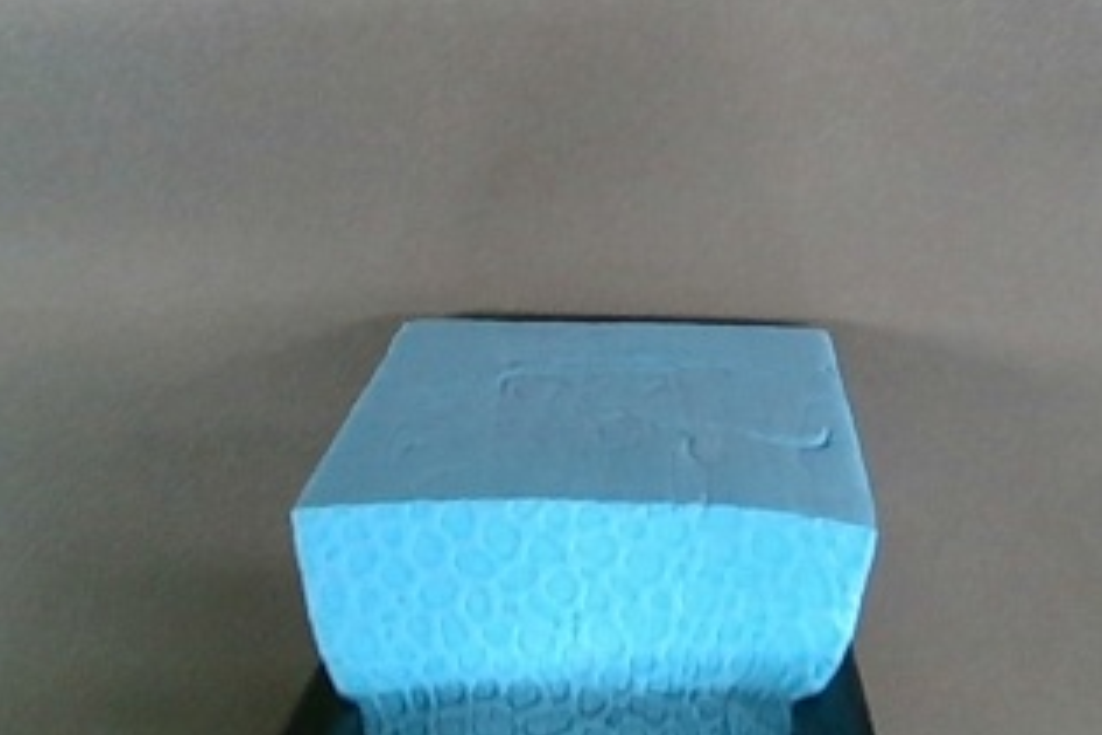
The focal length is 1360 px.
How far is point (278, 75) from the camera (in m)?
0.19
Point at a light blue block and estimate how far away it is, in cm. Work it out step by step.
Pixel: (585, 544)
Edge pixels: (328, 663), (832, 670)
Apparent size = √((832 - 328)² + (670 - 663)²) = 504 px
True size ≈ 5.2 cm
Distance = focal length · true size / apparent size = 1360 · 5.2 / 504 = 14.0 cm
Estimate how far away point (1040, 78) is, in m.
0.19
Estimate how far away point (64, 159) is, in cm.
19.7
